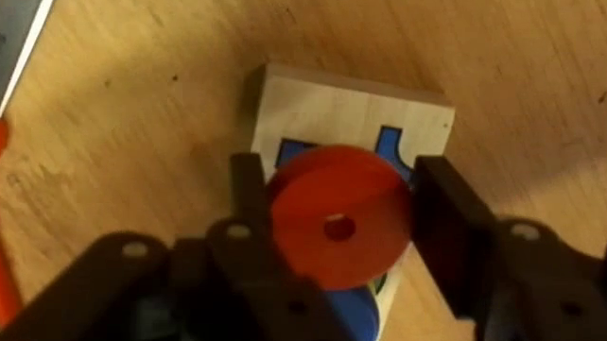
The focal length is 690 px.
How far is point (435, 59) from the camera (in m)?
0.197
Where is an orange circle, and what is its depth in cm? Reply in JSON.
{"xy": [340, 196], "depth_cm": 16.0}
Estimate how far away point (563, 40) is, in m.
0.193
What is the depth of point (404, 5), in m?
0.192
